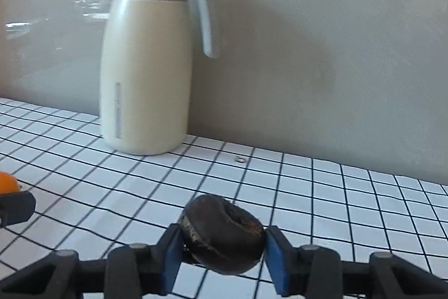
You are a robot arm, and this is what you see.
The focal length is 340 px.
If a robot cleared objects in order of distance from the camera, farthest first, would the jug at (146,64) be cleared before the dark brown wrinkled fruit at (223,236)?
Answer:
yes
Would a small pan to the right move the jug at (146,64) closer to the edge of the picture?
Answer:
yes
If a scanner bar swept this photo starting at its right side, which would it pass over sooner, the jug at (146,64) or the dark brown wrinkled fruit at (223,236)?
Answer:
the dark brown wrinkled fruit
In 'the jug at (146,64) is ___ the camera than the dark brown wrinkled fruit at (223,236)', which phrase, farther from or closer to, would make the sentence right?
Answer:
farther from
